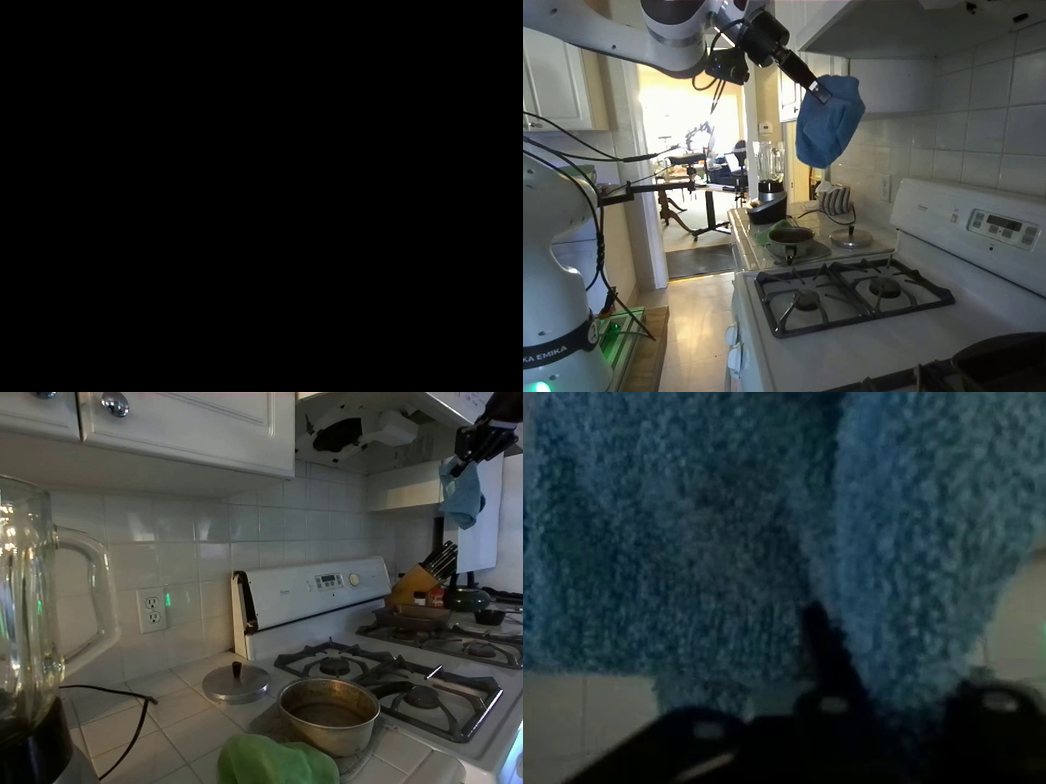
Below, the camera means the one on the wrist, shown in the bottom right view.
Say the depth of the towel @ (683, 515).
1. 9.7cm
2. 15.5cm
2
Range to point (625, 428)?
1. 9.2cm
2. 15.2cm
2
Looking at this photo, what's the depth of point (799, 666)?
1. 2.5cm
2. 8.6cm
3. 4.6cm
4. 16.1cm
4
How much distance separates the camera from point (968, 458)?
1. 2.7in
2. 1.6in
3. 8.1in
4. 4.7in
4
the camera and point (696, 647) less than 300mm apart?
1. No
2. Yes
2
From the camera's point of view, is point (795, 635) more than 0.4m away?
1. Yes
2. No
2
